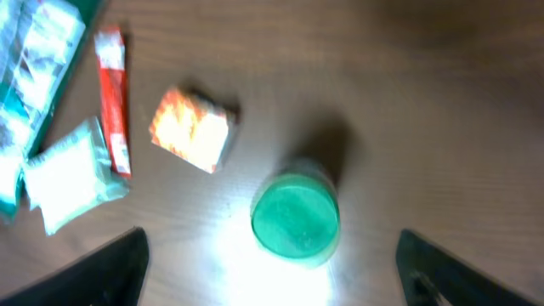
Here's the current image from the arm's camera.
<question>Hey, how wide's the green lid at pixel [295, 225]?</question>
<answer>5.7 cm</answer>
<question>What does the red packet at pixel [108, 42] measure lengthwise?</question>
<answer>16.2 cm</answer>
<question>What's the camera depth reading for the red packet at pixel [108, 42]?</question>
<answer>29.4 cm</answer>
